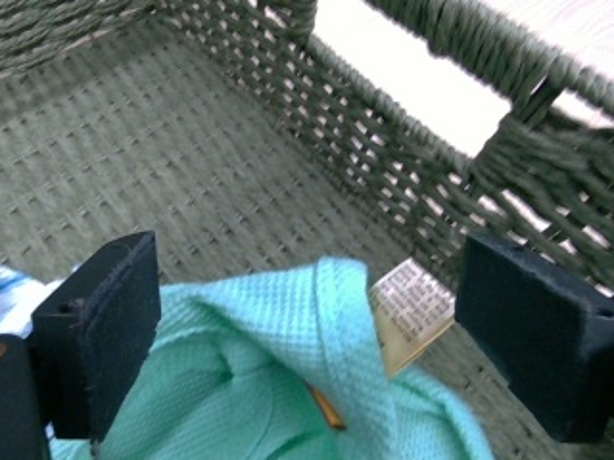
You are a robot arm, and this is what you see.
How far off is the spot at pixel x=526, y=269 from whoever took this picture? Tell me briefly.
The spot at pixel x=526, y=269 sits 8.1 centimeters from the camera.

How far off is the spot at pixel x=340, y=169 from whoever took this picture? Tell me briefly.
The spot at pixel x=340, y=169 sits 21.0 centimeters from the camera.

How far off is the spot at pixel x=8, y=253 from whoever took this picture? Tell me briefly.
The spot at pixel x=8, y=253 sits 18.6 centimeters from the camera.

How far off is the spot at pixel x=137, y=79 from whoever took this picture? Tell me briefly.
The spot at pixel x=137, y=79 sits 24.2 centimeters from the camera.

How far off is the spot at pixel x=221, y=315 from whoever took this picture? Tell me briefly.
The spot at pixel x=221, y=315 sits 13.5 centimeters from the camera.

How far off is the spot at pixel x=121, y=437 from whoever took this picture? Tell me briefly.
The spot at pixel x=121, y=437 sits 14.9 centimeters from the camera.

